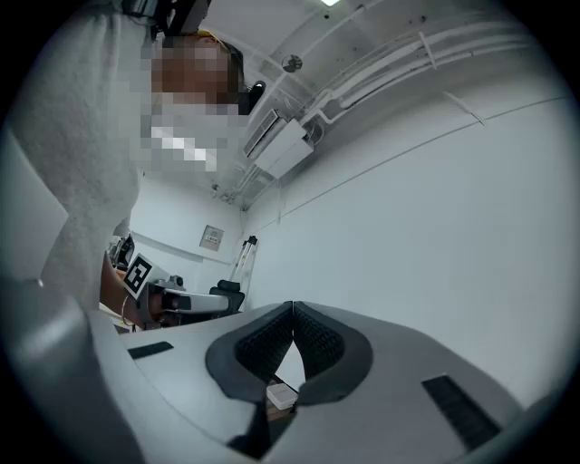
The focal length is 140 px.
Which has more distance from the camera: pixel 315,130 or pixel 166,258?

Pixel 166,258

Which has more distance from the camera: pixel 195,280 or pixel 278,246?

Pixel 195,280

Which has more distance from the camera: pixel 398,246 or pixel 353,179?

Pixel 353,179

